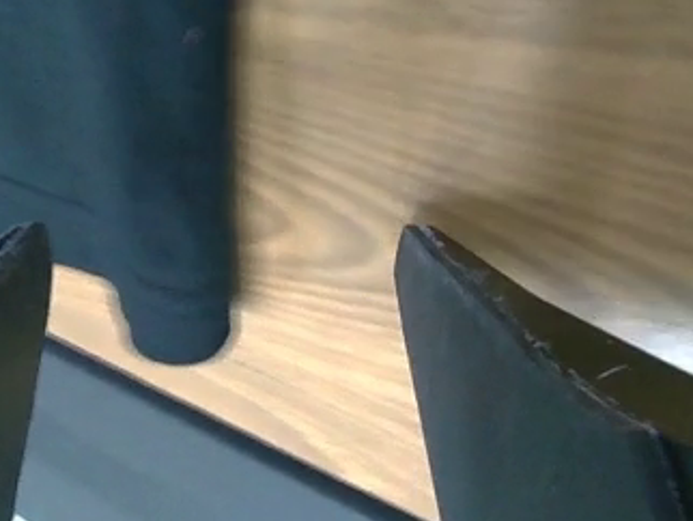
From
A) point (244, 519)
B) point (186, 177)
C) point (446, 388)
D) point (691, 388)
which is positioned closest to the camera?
point (691, 388)

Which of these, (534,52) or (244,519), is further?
(244,519)

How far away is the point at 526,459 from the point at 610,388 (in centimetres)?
1.5

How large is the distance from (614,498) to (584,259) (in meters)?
0.071

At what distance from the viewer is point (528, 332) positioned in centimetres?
10.4

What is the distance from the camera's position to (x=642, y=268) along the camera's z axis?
14.1 centimetres

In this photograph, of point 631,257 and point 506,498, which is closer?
point 506,498

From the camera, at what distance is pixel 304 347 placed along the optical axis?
192 mm

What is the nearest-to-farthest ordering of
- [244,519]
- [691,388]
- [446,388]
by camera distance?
[691,388], [446,388], [244,519]

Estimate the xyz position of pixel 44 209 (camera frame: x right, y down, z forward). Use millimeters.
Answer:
(-82, -14, 217)

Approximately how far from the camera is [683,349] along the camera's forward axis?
0.472 feet

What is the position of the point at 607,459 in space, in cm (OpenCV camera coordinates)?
(2.3, 1.8, 8.0)

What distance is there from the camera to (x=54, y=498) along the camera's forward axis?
11.96 inches

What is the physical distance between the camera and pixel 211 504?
24.3 centimetres

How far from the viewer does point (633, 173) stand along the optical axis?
0.134m

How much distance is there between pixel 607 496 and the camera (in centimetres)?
8.0

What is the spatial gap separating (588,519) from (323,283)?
0.102 metres

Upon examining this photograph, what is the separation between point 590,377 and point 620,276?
0.184 feet

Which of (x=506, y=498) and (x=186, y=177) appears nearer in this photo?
(x=506, y=498)

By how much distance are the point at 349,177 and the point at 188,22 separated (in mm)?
43

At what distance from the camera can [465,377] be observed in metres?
0.118

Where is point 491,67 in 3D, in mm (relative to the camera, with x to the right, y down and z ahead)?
(23, -31, 137)

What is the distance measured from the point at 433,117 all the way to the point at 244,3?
0.042 m
